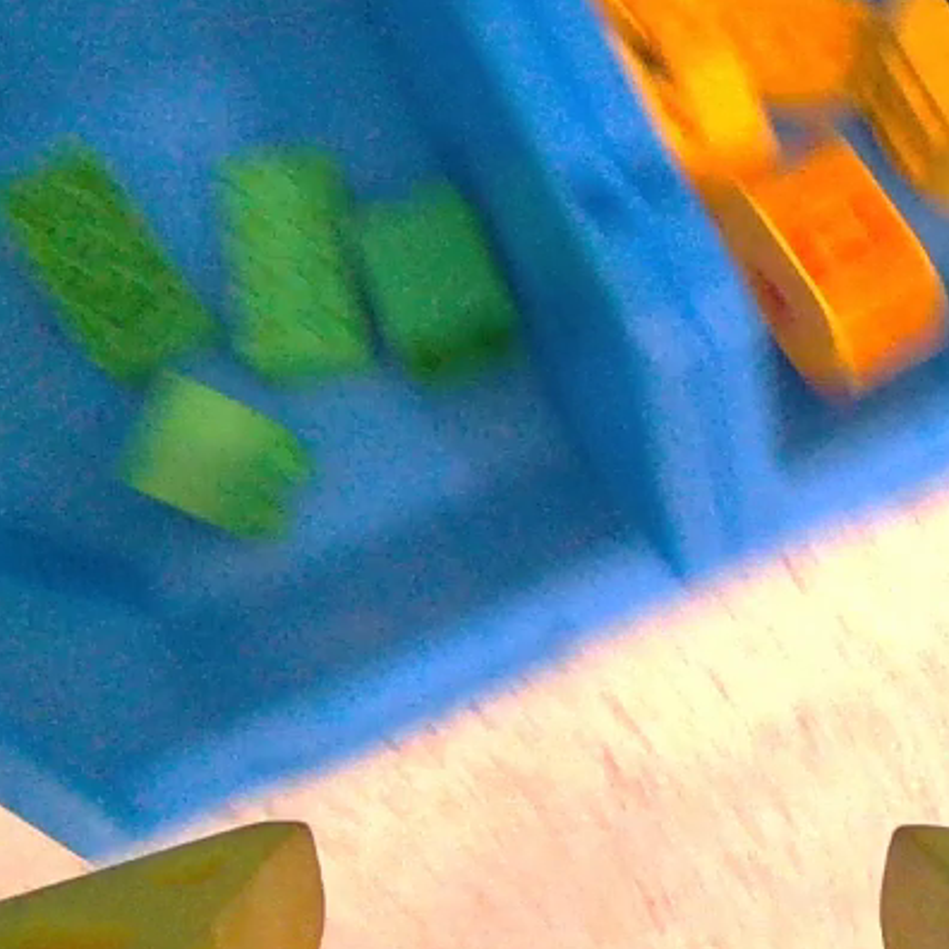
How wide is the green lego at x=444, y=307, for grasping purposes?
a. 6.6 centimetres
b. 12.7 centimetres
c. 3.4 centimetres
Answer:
c.
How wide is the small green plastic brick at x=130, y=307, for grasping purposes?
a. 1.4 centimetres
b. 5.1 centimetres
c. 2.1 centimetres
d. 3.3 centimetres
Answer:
d.
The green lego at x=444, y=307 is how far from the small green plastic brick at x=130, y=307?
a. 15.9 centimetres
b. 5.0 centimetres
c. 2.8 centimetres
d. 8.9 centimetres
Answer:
d.
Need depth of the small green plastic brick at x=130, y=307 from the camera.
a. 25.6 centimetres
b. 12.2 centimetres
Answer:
a.
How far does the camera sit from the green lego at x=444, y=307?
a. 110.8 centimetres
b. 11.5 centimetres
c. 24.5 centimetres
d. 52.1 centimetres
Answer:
c.
